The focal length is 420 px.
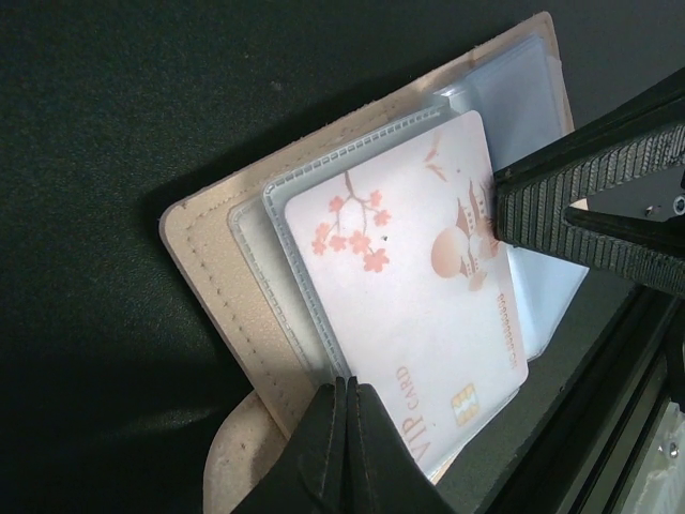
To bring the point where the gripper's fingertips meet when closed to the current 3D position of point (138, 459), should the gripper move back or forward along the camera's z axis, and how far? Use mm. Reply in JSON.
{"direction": "back", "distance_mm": 20}

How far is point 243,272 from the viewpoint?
8.3 centimetres

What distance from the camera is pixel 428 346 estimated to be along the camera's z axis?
0.353ft

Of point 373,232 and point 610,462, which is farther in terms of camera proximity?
point 610,462

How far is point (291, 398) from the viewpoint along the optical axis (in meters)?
0.09

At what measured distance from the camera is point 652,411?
25.7 centimetres

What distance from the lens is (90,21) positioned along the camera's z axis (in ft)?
0.23

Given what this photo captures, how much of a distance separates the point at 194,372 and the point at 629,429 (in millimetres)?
250

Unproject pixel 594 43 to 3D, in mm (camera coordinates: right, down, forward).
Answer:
(119, -103, 197)

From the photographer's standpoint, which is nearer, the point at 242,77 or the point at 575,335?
the point at 242,77

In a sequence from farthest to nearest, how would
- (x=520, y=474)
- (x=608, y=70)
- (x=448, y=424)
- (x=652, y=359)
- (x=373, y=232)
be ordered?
1. (x=652, y=359)
2. (x=608, y=70)
3. (x=520, y=474)
4. (x=448, y=424)
5. (x=373, y=232)

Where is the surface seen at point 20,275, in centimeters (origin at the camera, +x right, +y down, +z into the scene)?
(-5.0, 0.2, 6.5)

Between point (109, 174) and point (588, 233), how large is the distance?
103 mm

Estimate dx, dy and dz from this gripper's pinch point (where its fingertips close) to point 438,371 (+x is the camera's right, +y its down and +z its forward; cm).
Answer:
(2.4, -0.4, 1.5)

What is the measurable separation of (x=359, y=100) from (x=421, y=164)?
0.082 ft

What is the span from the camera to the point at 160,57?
3.03 inches

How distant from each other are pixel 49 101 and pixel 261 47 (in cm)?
4.3

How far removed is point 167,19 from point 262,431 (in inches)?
3.29

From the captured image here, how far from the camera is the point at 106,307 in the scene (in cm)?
7.2

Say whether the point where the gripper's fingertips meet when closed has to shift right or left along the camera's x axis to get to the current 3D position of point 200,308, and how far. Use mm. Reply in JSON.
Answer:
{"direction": "left", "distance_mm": 29}

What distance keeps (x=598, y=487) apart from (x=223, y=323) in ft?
0.71

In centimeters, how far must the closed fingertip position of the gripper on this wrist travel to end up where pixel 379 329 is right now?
1.9

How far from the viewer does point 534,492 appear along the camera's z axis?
184 millimetres

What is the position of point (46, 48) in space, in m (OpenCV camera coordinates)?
(-0.047, -0.034, 0.066)

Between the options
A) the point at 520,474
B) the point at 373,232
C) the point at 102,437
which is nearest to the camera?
the point at 102,437

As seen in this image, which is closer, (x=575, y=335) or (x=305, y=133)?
(x=305, y=133)

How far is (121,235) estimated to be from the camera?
0.07 metres
